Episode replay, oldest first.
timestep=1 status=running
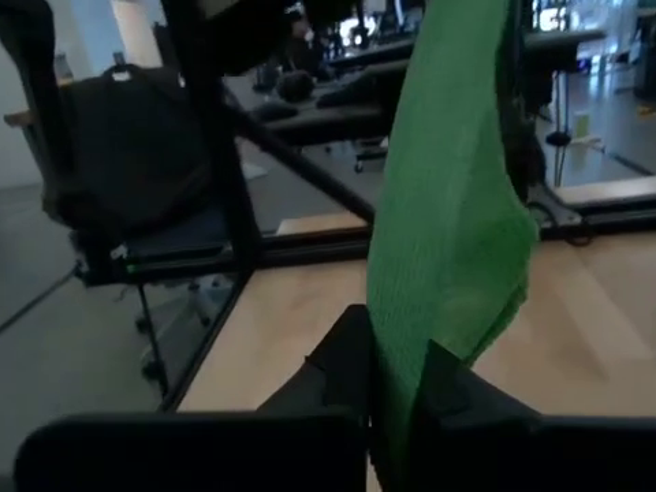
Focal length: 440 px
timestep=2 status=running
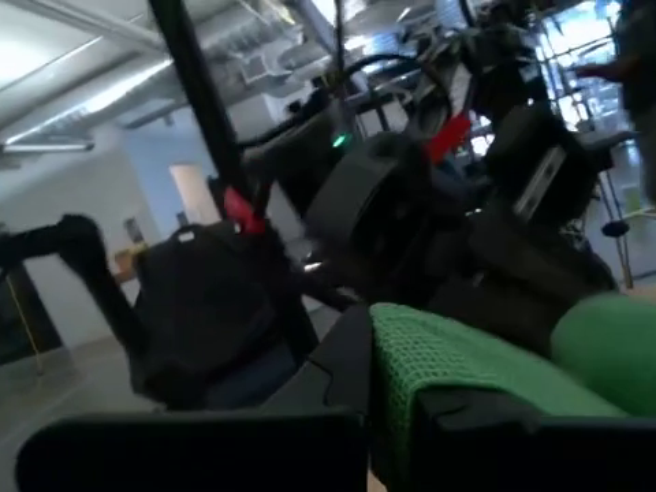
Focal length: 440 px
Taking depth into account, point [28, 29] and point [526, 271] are 4.2 meters apart.
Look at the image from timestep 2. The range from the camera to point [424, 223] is 0.2 meters.
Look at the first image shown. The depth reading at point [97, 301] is 2.3 meters.
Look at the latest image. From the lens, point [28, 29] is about 3.3 meters away.
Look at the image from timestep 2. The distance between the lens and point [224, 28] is 4.3 meters.
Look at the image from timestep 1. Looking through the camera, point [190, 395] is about 0.4 meters away.
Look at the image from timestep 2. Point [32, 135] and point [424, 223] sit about 5.5 meters from each other.
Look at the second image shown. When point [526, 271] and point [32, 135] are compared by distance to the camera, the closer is point [526, 271].
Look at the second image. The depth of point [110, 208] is 4.9 meters.
